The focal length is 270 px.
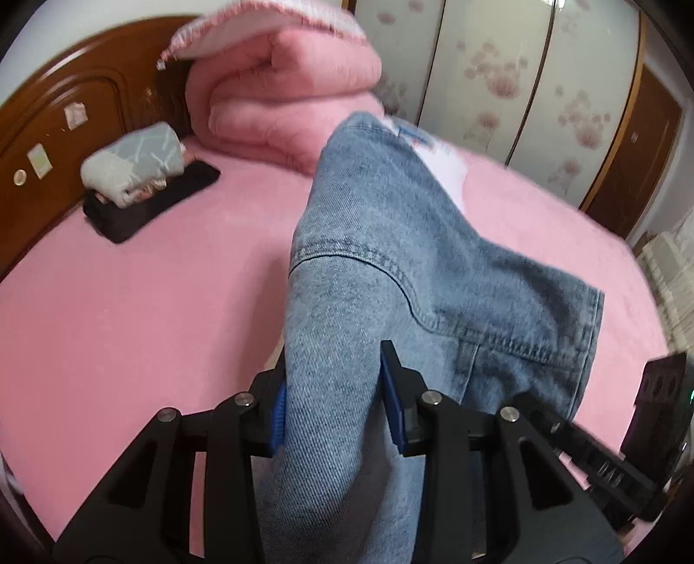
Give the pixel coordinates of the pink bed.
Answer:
[129,313]

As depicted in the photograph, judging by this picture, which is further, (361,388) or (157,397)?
(157,397)

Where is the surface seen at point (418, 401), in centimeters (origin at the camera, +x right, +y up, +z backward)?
(2.5, -3.9, -7.9)

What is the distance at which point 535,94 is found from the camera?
110.8cm

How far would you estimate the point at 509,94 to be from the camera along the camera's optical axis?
1.22 meters

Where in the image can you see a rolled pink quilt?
[281,91]

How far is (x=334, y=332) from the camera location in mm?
104

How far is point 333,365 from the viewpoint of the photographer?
0.10m

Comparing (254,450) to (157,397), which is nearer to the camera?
(254,450)

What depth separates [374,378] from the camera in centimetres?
10.0

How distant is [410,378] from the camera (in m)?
0.09

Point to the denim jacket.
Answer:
[390, 278]

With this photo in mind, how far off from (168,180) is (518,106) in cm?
205.7

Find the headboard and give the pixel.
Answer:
(51, 126)

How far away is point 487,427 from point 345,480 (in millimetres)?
54

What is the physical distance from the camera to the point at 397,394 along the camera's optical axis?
0.277ft

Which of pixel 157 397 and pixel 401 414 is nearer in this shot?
pixel 401 414

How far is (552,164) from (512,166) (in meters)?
0.35

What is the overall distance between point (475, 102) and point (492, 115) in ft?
0.50

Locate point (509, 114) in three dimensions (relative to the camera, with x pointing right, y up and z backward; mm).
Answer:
(1168, 1170, -1317)

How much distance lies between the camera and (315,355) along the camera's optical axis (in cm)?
9.7
